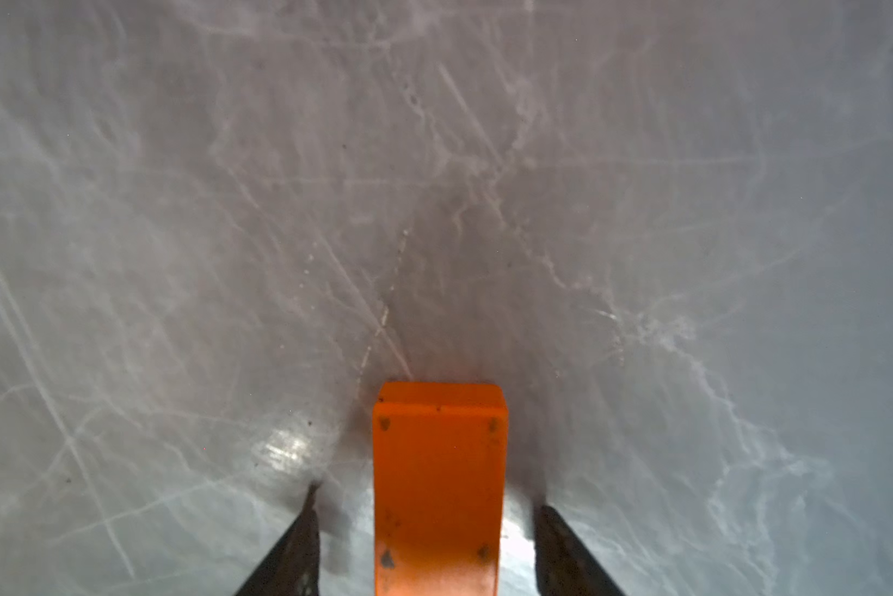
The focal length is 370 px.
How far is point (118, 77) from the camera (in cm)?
7.7
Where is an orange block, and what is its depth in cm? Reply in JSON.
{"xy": [439, 425], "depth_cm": 7.6}
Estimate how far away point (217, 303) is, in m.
0.087
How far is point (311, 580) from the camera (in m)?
0.083
